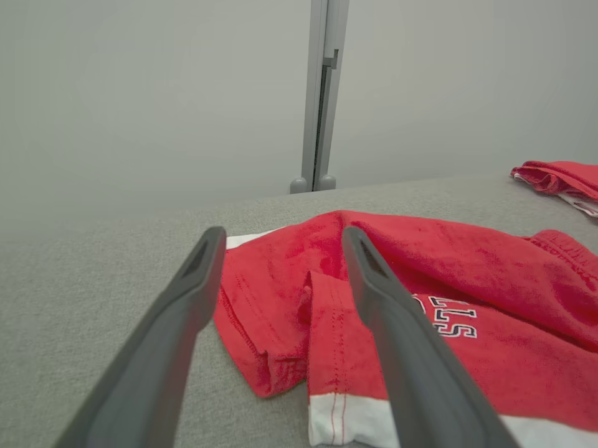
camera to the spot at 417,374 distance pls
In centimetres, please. 6.2cm
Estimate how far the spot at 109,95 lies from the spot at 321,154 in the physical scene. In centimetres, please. 42.2cm
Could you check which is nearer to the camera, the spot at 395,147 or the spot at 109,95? The spot at 109,95
